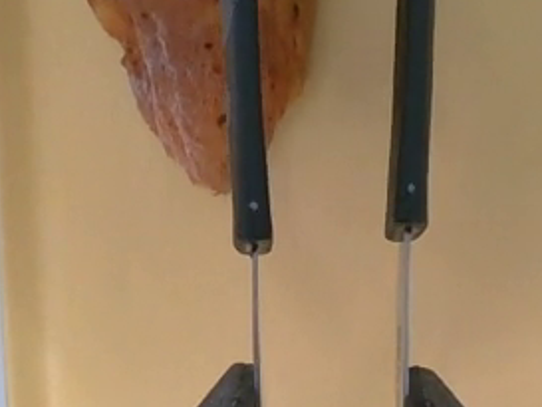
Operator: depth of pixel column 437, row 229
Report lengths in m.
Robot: 0.193 metres
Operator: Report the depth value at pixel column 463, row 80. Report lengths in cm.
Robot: 18.8 centimetres
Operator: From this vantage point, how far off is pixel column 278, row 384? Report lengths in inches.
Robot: 8.4 inches
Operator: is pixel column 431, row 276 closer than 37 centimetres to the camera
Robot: yes
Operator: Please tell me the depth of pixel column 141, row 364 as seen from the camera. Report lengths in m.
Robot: 0.232 metres
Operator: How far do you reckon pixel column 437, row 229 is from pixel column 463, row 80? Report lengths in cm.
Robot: 3.3 centimetres
